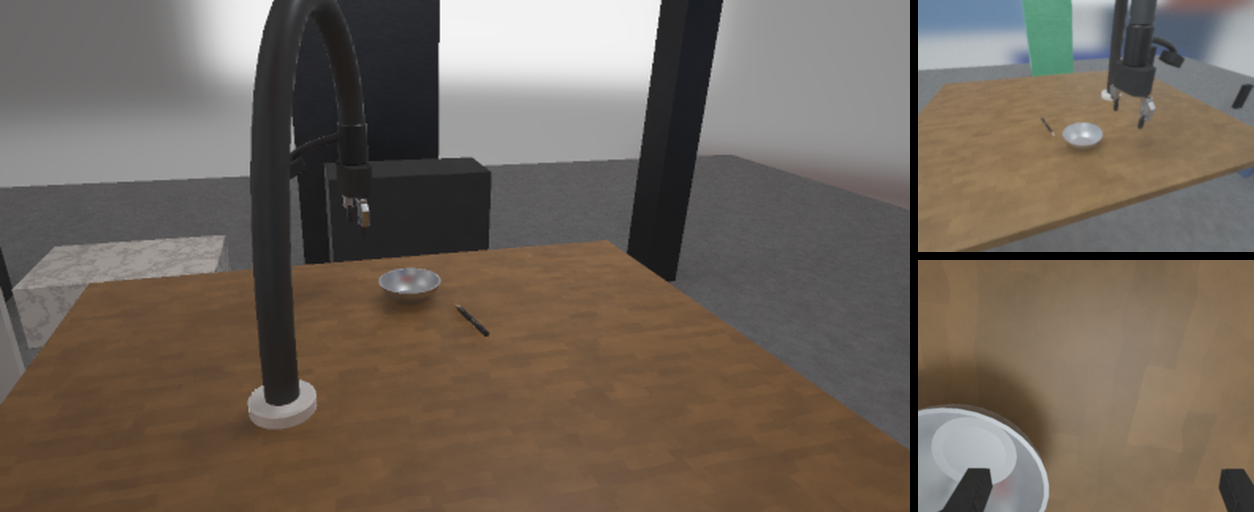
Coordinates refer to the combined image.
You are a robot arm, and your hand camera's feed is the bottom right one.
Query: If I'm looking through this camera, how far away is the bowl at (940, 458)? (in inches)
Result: 11.7 inches
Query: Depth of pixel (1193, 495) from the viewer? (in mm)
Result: 311 millimetres
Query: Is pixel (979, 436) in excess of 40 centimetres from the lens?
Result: No
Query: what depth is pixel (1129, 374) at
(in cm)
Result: 26.5 centimetres
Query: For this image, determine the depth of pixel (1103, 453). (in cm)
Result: 29.5 centimetres
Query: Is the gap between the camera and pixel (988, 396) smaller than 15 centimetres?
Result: No
